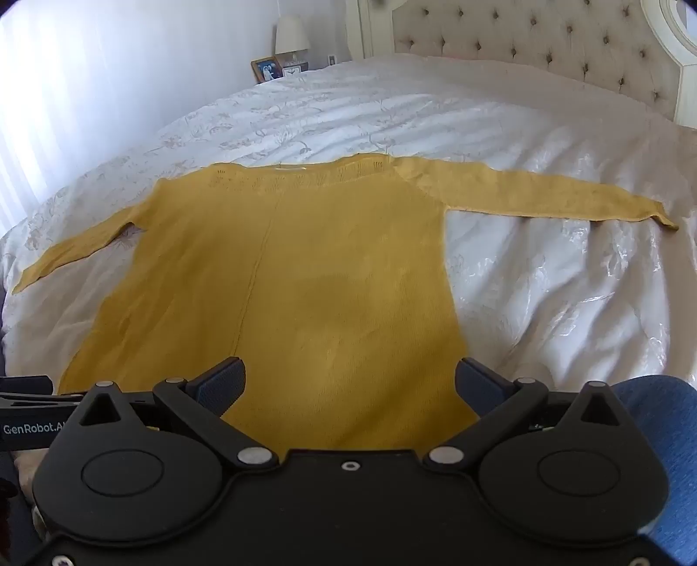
the surface at 338,352 → the surface at 461,26 length (cm)	143
distance camera to the surface at 508,217 (cm)	36
camera-nearest of the surface at 291,321 and the surface at 461,26	surface at 291,321
farther item, the surface at 338,352 vs the surface at 306,245	surface at 306,245
the surface at 347,333 depth from viewpoint (cm)	26
